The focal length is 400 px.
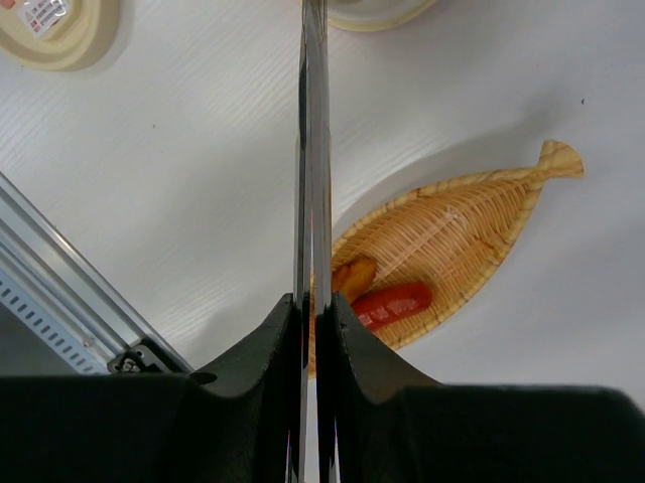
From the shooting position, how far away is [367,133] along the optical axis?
0.960 ft

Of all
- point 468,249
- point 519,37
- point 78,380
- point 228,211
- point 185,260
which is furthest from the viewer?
point 185,260

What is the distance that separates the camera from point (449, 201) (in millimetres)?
294

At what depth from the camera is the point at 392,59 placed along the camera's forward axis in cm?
26.9

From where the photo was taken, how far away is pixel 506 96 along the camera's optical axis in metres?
0.267

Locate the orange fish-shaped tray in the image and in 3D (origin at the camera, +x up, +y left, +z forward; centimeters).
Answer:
(474, 216), at (2.1, -11.4, 29.7)

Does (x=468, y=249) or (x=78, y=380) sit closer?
(x=78, y=380)

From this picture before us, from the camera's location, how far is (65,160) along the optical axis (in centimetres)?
34.2

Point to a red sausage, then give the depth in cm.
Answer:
(391, 305), 31.3 cm

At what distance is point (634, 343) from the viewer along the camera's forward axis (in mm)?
330

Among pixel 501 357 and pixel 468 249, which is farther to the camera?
pixel 501 357

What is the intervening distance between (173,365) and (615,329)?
1.381ft

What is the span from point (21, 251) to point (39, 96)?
162 millimetres

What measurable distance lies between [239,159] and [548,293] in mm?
276

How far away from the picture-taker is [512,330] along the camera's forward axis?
1.125ft

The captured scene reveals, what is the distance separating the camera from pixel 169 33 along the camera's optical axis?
28.4 cm

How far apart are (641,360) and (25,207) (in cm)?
57.2

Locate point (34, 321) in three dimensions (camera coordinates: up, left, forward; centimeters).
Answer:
(-8.4, 31.4, 42.6)

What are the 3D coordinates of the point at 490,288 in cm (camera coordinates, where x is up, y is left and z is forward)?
(-3.6, -14.1, 32.9)
